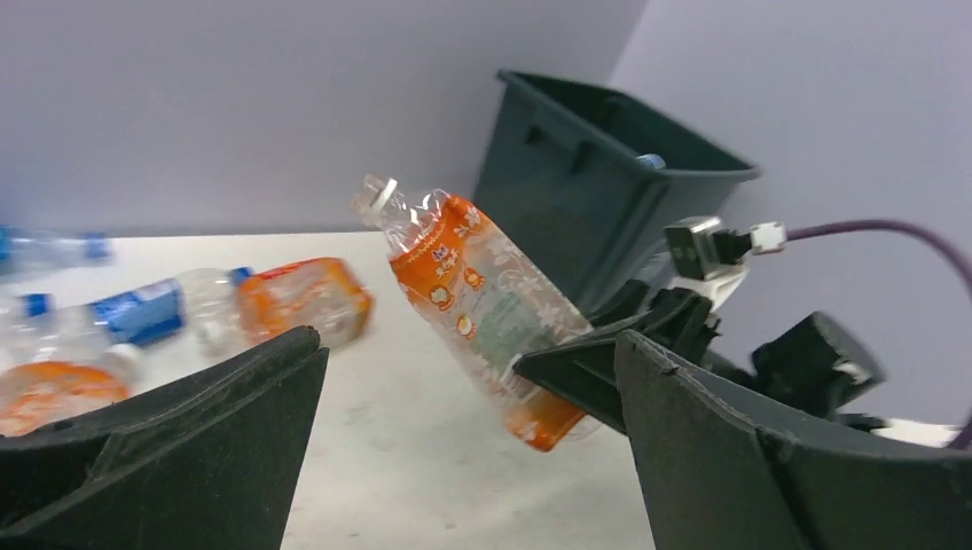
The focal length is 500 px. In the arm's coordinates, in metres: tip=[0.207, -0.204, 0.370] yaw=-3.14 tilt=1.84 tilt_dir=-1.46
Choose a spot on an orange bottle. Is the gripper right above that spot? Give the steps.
Orange bottle: pixel (480, 292)
Going straight down, the gripper lands: below the image
Error right in the image ≈ 0.027 m
Error up in the image ≈ 0.126 m
Image right, in the arm's axes = (cos(yaw), sin(yaw)) = (cos(-3.14), sin(-3.14)) = (-1.000, -0.002)
Image up, in the arm's axes = (-sin(yaw), cos(yaw)) = (0.002, -1.000)
Move = error right × image right + error up × image up = 0.027 × (-1.000, -0.002) + 0.126 × (0.002, -1.000) = (-0.027, -0.126) m
New position = tip + move = (0.207, -0.204) + (-0.027, -0.126) = (0.180, -0.330) m
Distance to move = √((-0.027)² + (-0.126)²) = 0.129 m
Lined up (within 0.02 m)? 0.129 ≥ 0.02, so no
